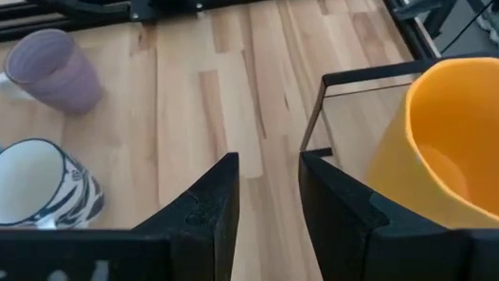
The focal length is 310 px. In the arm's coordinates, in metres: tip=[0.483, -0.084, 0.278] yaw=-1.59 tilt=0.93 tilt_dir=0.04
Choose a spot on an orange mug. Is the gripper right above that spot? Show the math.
Orange mug: at (470, 143)
Where the gripper would land: (271, 262)
Offset right in the picture ≈ 0.131 m
Offset up in the picture ≈ 0.047 m
Picture right, in the arm's axes = (cos(yaw), sin(yaw)) = (cos(-1.59), sin(-1.59)) = (-0.019, -1.000)
Picture up, in the arm's axes = (-sin(yaw), cos(yaw)) = (1.000, -0.019)
Move = offset right × picture right + offset up × picture up = 0.131 × (-0.019, -1.000) + 0.047 × (1.000, -0.019) = (0.045, -0.132) m
Goal = tip + move = (0.483, -0.084) + (0.045, -0.132) = (0.528, -0.216) m
Distance to move = √(0.045² + (-0.132)²) = 0.139 m
Lined up (within 0.02 m)? 0.139 ≥ 0.02, so no
